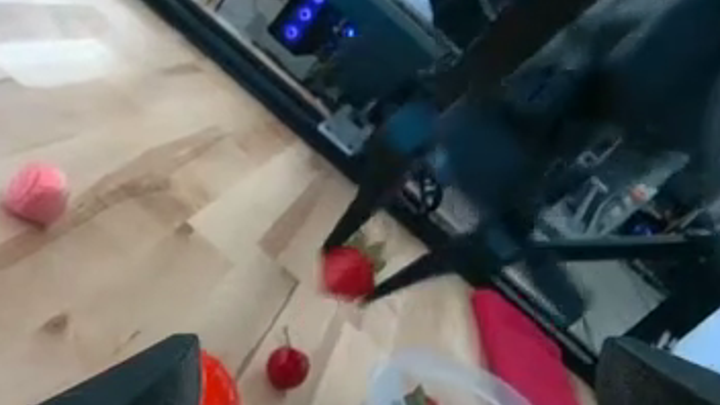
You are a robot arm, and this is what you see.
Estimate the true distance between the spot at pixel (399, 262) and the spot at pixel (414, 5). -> Straight line: 29 inches.
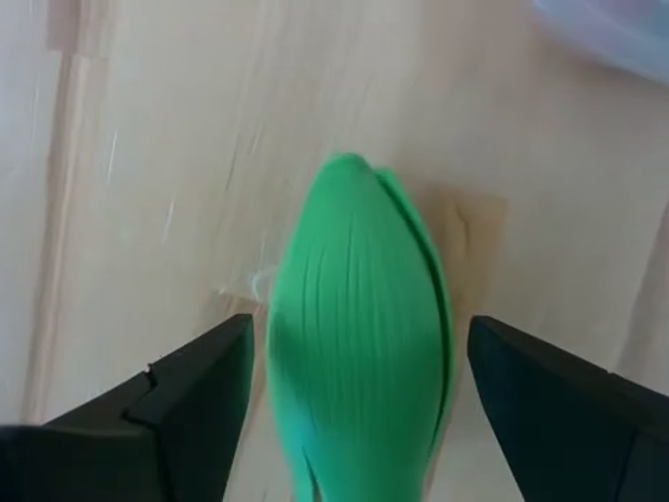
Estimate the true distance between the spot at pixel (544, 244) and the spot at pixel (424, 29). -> Straight line: 3 inches.
